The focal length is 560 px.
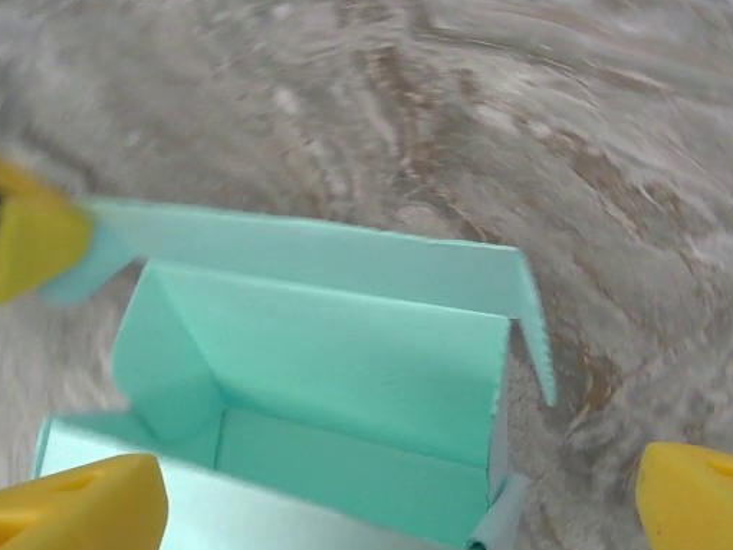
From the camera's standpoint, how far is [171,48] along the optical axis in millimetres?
465

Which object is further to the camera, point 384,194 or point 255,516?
point 384,194

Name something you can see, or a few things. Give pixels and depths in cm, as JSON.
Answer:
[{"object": "box", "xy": [321, 362], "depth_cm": 22.8}]

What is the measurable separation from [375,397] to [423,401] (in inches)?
0.83

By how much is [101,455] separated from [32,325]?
0.643ft

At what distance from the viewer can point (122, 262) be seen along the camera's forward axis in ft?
0.697

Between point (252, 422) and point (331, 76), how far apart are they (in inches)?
10.74

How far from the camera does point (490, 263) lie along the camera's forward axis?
0.509ft

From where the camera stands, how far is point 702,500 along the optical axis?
75 mm

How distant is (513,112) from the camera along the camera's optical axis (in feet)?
1.292

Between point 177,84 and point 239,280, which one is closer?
point 239,280

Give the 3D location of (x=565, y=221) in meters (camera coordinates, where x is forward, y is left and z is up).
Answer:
(0.344, -0.124, 0.033)

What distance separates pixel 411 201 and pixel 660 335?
0.167m

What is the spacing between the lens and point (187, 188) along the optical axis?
386 millimetres

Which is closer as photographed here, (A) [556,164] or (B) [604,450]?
(B) [604,450]

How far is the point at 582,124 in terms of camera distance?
0.383 metres

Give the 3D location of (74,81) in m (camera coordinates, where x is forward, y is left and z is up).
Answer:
(0.454, 0.234, 0.156)

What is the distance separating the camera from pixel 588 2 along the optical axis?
17.72 inches
